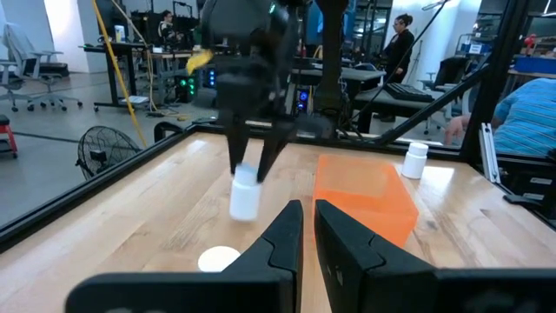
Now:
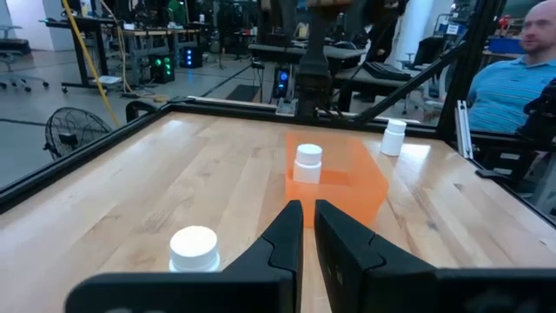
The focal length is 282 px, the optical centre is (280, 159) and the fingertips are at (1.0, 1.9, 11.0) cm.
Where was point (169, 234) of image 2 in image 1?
[195, 253]
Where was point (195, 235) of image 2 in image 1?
[221, 254]
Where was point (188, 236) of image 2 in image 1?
[214, 254]
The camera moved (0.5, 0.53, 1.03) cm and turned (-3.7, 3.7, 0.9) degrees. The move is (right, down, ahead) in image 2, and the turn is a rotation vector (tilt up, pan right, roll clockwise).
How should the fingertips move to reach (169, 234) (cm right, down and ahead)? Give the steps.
Same point in image 1: (195, 253)
Lens distortion: small
With the camera's turn undone = (195, 253) rotated by (3.7, -3.7, -0.9) degrees = (178, 236)
Disparity in x = 178 - 169 = 9 px, too small to triangulate
Estimated depth: about 32.9 cm
Right of the camera = (x - centre x) * depth / focal length = (169 - 280) * 32.9 / 282 = -12.9 cm
Down from the camera = (y - centre y) * depth / focal length = (234 - 159) * 32.9 / 282 = 8.8 cm
Offset = (right, down, depth) - fingertips = (-12.9, 8.8, 32.9) - (1.0, 1.9, 11.0) = (-13.9, 6.9, 21.9) cm
Would the fingertips close on that exact spot? no
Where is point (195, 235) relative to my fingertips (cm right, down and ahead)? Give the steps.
Same point in image 1: (221, 254)
Lens distortion: small
With the camera's turn undone = (221, 254) rotated by (3.7, -3.7, -0.9) degrees = (204, 236)
Disparity in x = 204 - 195 = 9 px, too small to triangulate
Estimated depth: about 22.9 cm
Right of the camera = (x - centre x) * depth / focal length = (195 - 280) * 22.9 / 282 = -6.9 cm
Down from the camera = (y - centre y) * depth / focal length = (235 - 159) * 22.9 / 282 = 6.2 cm
Offset = (right, down, depth) - fingertips = (-6.9, 6.2, 22.9) - (1.0, 1.9, 11.0) = (-7.9, 4.3, 11.9) cm
Would the fingertips close on that exact spot? no
